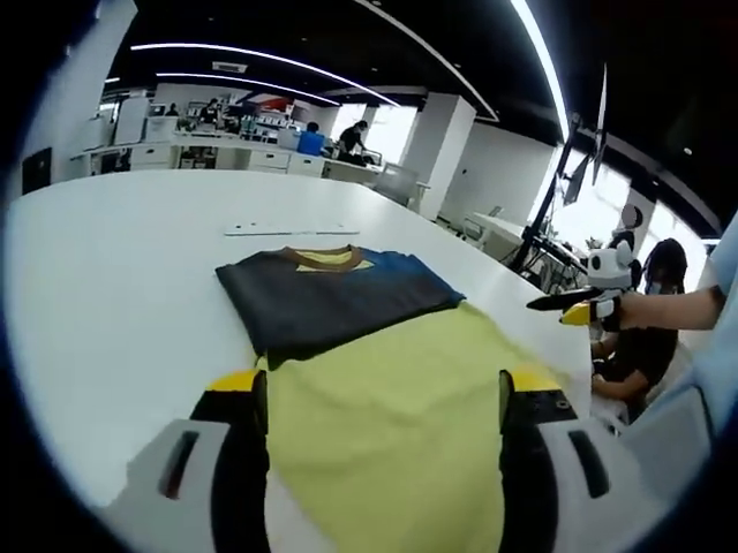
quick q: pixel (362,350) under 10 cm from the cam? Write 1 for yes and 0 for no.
0
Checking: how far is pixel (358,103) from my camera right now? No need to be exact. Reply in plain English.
The distance from the camera to pixel (358,103) comes out to 546 cm.
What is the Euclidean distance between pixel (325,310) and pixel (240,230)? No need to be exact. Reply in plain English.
Straight-line distance, pixel (325,310) to pixel (240,230): 23 cm.
